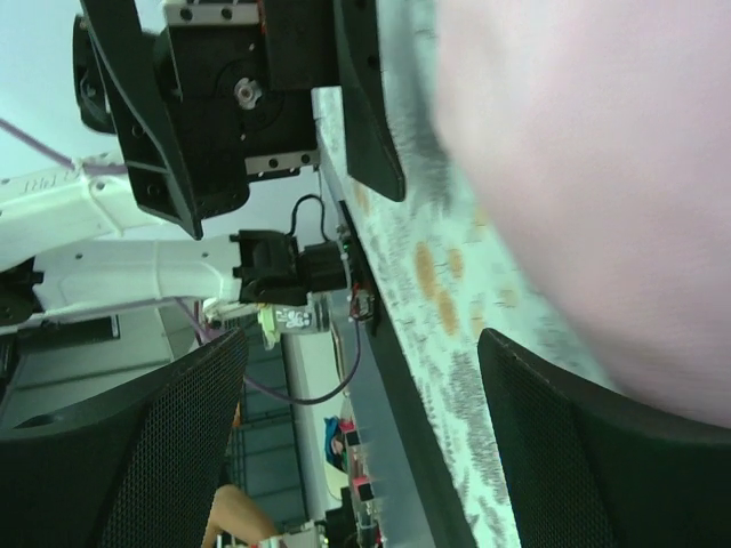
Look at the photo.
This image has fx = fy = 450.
Point x=82, y=191 and point x=376, y=178: distance? I need it in cm. Digits only. Answer: 25.5
Find the distance between point x=278, y=361 and the camera. I need it in cm. Digits only. Answer: 287.0
Find the distance between point x=452, y=319 and the camera. I need it in cm. Digits only. Answer: 26.8
